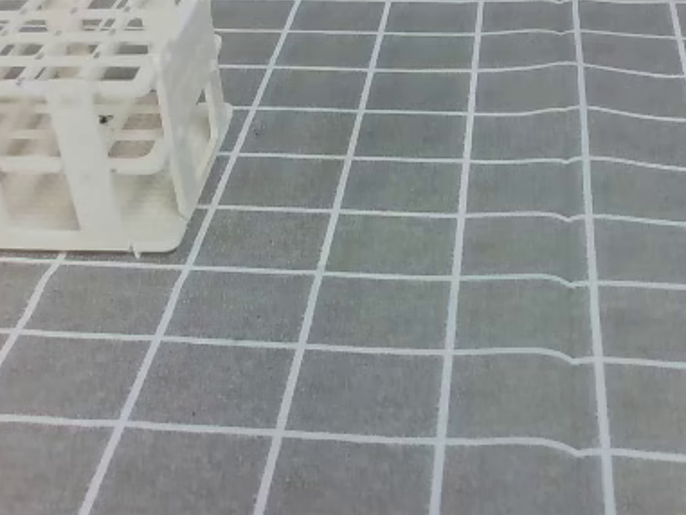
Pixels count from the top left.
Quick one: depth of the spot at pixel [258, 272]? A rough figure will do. I'd estimate 38 cm.
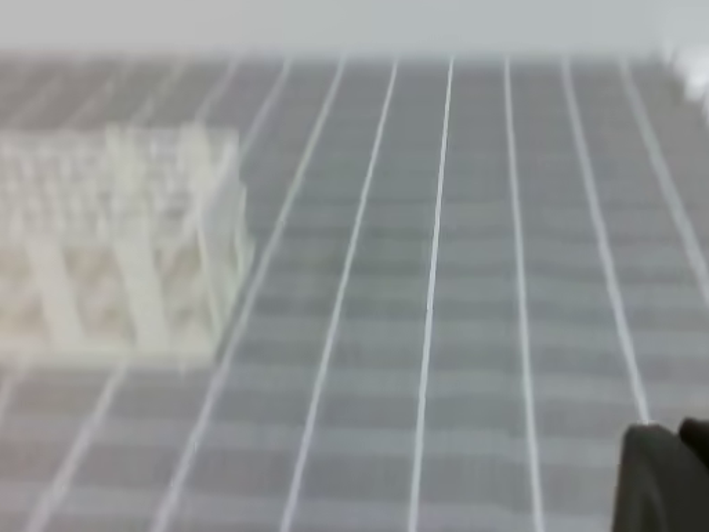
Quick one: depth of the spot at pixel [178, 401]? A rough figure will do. I'd estimate 37 cm.
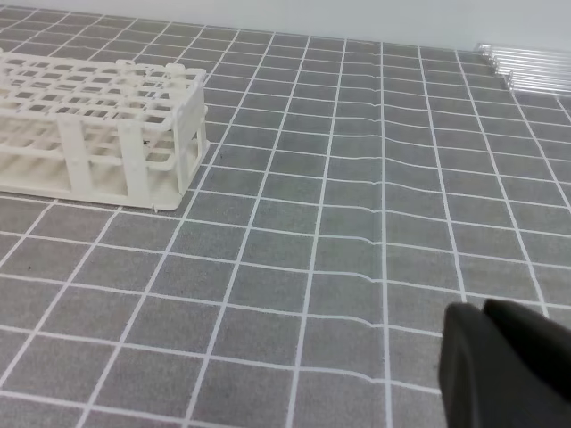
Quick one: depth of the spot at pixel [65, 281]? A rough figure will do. I'd estimate 32 cm.
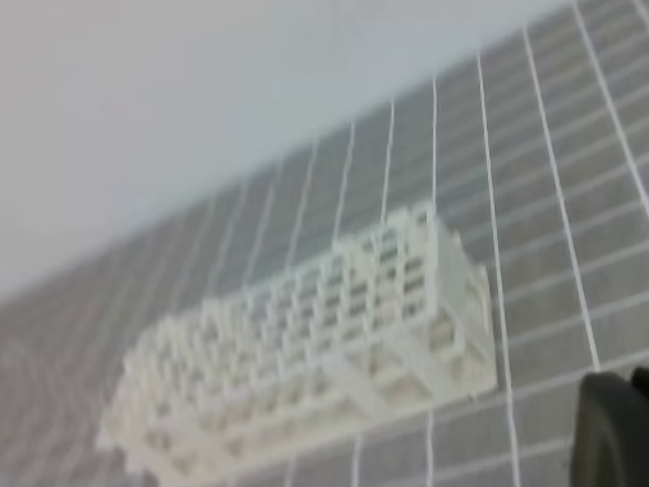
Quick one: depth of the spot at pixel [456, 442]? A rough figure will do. I'd estimate 40 cm.
